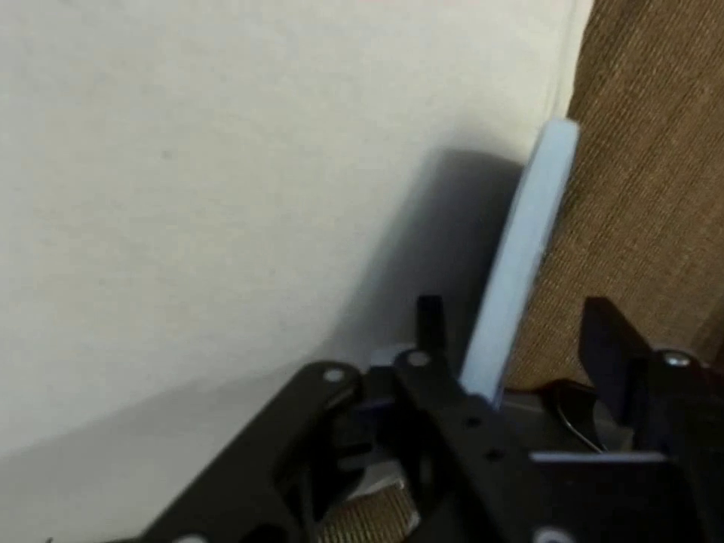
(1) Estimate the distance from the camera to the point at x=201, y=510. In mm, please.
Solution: 84 mm
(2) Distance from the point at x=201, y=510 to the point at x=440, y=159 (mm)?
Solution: 112 mm
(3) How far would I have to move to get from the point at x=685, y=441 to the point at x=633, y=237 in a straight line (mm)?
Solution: 301 mm
